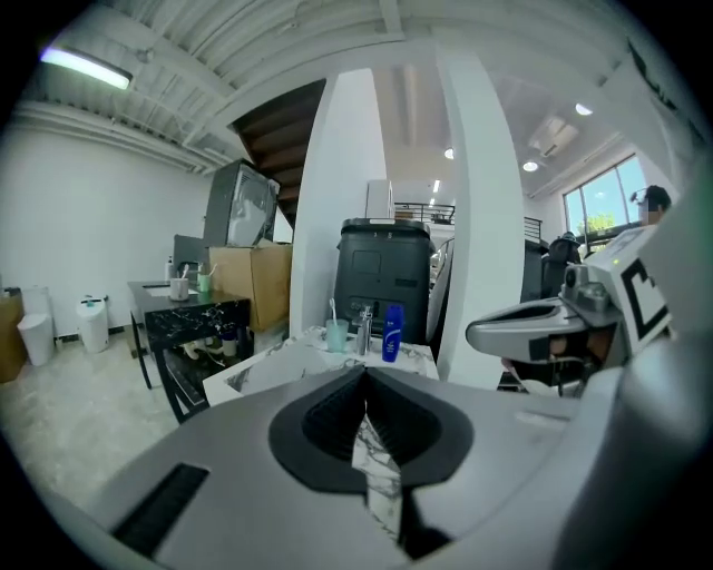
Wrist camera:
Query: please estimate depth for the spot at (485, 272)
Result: Somewhere near 47.9 centimetres.
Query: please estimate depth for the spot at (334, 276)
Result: Somewhere near 125.9 centimetres.
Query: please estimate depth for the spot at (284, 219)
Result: Somewhere near 271.3 centimetres.
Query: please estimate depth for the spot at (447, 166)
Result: Somewhere near 426.2 centimetres.
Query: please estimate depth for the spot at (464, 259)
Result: Somewhere near 55.1 centimetres.
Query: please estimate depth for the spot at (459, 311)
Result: Somewhere near 54.7 centimetres.
